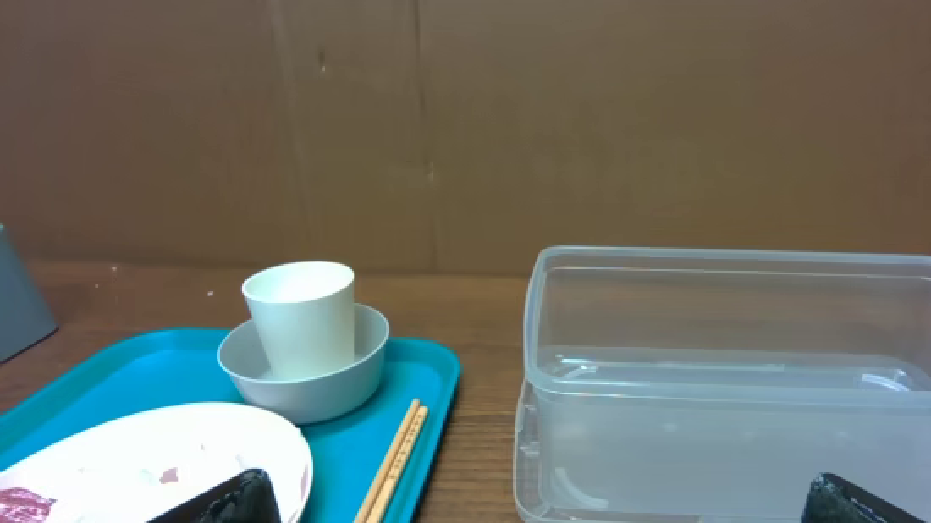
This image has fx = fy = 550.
Should the end effector go left or right so it's aligned with the small white bowl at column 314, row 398? Format: JSON
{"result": "left"}

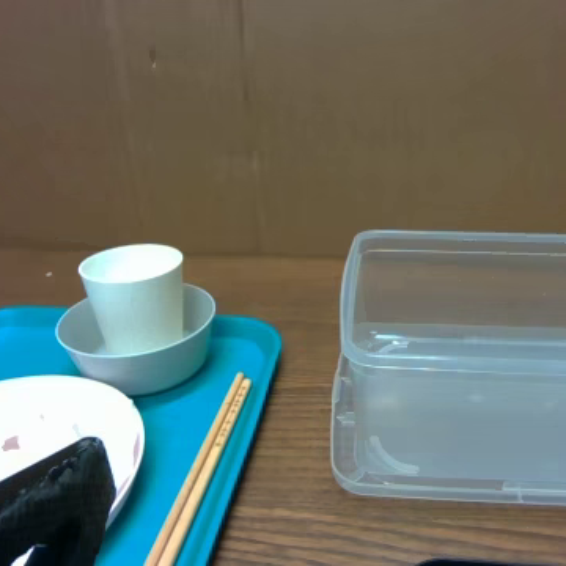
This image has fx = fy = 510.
Should the end effector go left or right so it's aligned with the small white bowl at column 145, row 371? Format: JSON
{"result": "left"}

